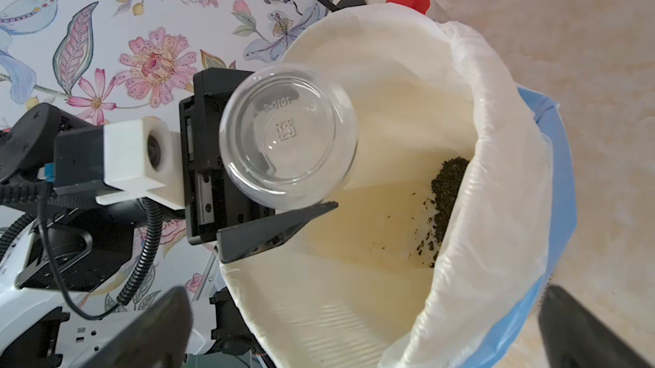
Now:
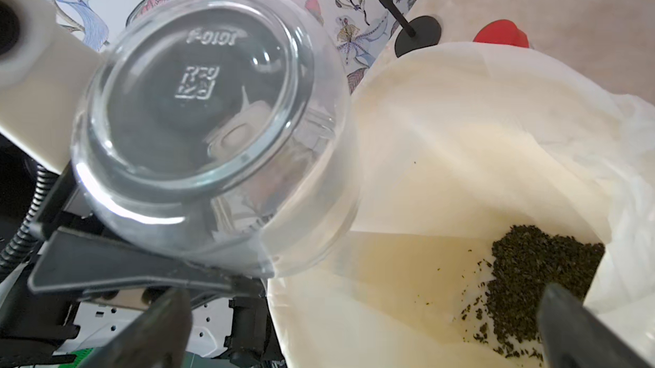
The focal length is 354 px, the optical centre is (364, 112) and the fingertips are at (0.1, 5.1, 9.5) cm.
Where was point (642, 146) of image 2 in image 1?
[459, 58]
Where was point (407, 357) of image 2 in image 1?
[359, 289]
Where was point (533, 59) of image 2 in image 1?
[391, 11]
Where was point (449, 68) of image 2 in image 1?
[338, 36]
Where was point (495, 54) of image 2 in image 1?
[366, 15]
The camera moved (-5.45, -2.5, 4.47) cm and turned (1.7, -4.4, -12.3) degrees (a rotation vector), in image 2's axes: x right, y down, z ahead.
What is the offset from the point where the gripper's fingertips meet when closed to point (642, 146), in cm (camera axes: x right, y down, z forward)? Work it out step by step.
Match in image 1: (459, 58)
Lens distortion: small
With the camera's turn undone = (459, 58) rotated by (-1.7, 4.4, 12.3) degrees = (497, 92)
Shift in x = 497 - 642 = -145 px
Pixels from centre = 497 - 364 = 133 px
Depth = (focal length * move right - pixels from centre * move ahead) / shift = (354 * (-5.45) - 133 * 4.47) / (-145) = (-1929.3 - 594.51) / (-145) = -2523.81 / (-145) = 17.4 cm
Right of the camera = (x - centre x) * depth / focal length = (642 - 364) * 17.4 / 354 = 13.7 cm
Down from the camera = (y - centre y) * depth / focal length = (146 - 112) * 17.4 / 354 = 1.7 cm
Offset = (right, down, depth) - fingertips = (13.7, 1.7, 17.4) - (0.1, 5.1, 9.5) = (13.6, -3.4, 7.9) cm
Between the fingers? no
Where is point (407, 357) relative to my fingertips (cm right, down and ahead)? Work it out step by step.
Match in image 1: (359, 289)
Lens distortion: small
With the camera's turn undone = (359, 289) rotated by (-1.7, 4.4, 12.3) degrees = (347, 300)
Shift in x = 347 - 407 = -60 px
Pixels from centre = 347 - 364 = -17 px
Depth = (focal length * move right - pixels from centre * move ahead) / shift = (354 * (-5.45) - (-17) * 4.47) / (-60) = (-1929.3 - (-75.99)) / (-60) = -1853.31 / (-60) = 30.9 cm
Right of the camera ~ 3.8 cm
Down from the camera ~ 20.0 cm
Offset = (right, down, depth) - fingertips = (3.8, 20.0, 30.9) - (0.1, 5.1, 9.5) = (3.7, 14.9, 21.4) cm
Between the fingers? no
